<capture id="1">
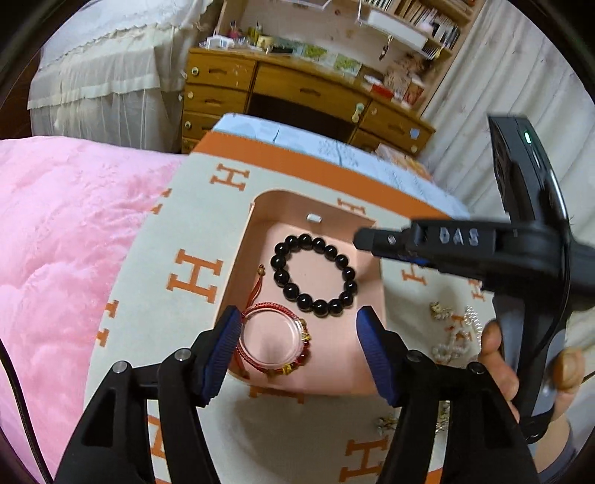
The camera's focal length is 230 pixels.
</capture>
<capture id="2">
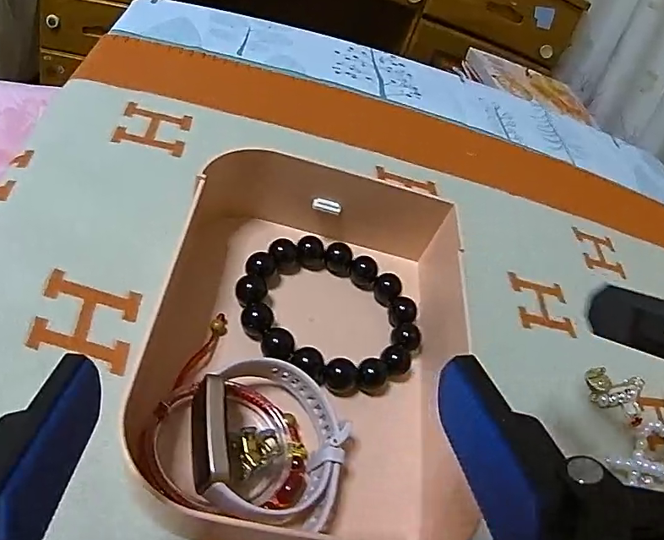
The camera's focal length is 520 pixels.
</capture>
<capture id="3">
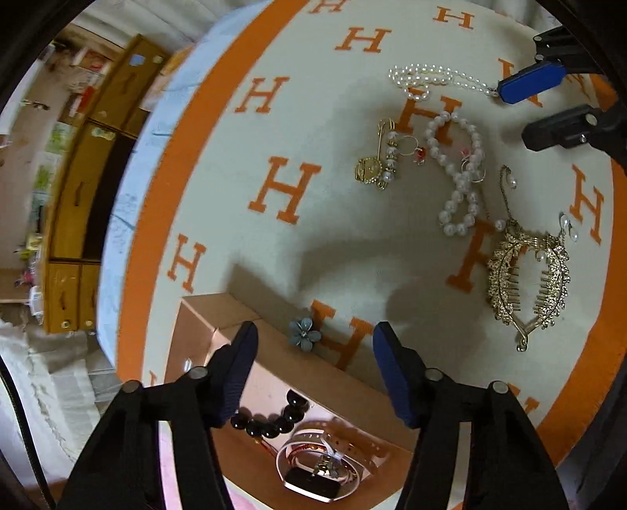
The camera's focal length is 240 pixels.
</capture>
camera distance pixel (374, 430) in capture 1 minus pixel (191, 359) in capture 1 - 83 millimeters
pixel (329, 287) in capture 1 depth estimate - 228 millimeters
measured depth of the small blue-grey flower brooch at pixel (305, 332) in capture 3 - 147 millimeters
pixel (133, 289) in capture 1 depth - 166 millimeters
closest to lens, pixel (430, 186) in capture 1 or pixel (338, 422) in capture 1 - Pixel (338, 422) in capture 1
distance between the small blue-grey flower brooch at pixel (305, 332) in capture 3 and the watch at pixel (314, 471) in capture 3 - 116 millimeters
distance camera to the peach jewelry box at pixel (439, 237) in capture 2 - 279 millimeters
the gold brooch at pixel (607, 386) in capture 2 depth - 286 millimeters
